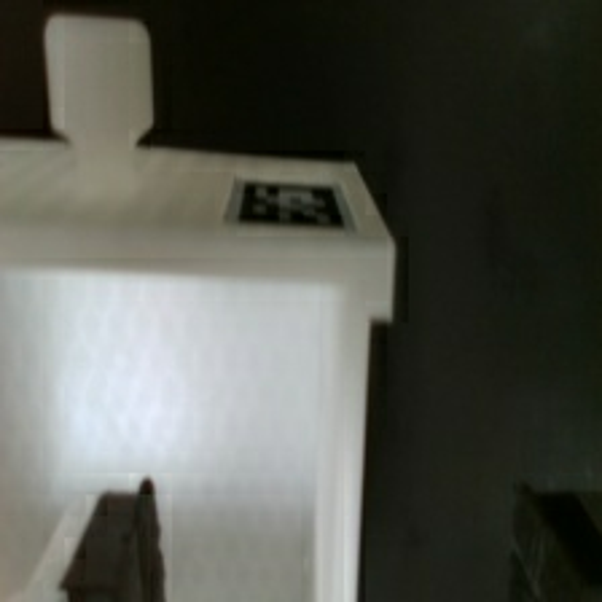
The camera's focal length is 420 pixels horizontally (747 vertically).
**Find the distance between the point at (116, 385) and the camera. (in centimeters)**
12.0 centimeters

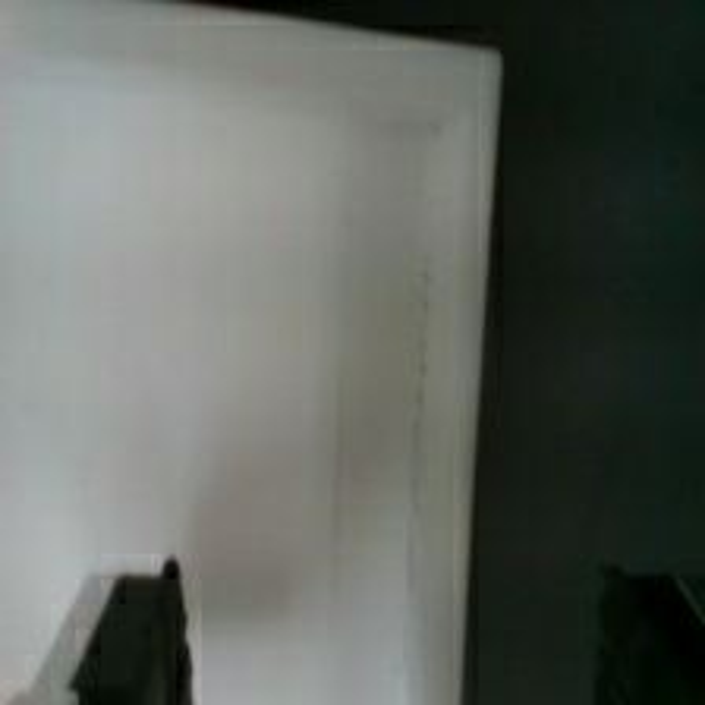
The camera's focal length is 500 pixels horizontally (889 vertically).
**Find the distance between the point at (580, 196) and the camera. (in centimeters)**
17.6 centimeters

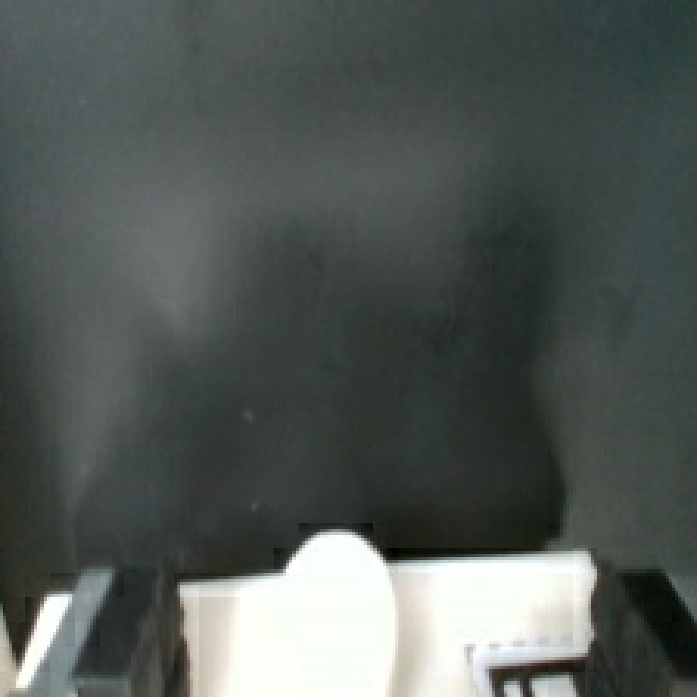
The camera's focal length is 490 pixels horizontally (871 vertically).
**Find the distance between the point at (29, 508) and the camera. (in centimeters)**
9.7 centimeters

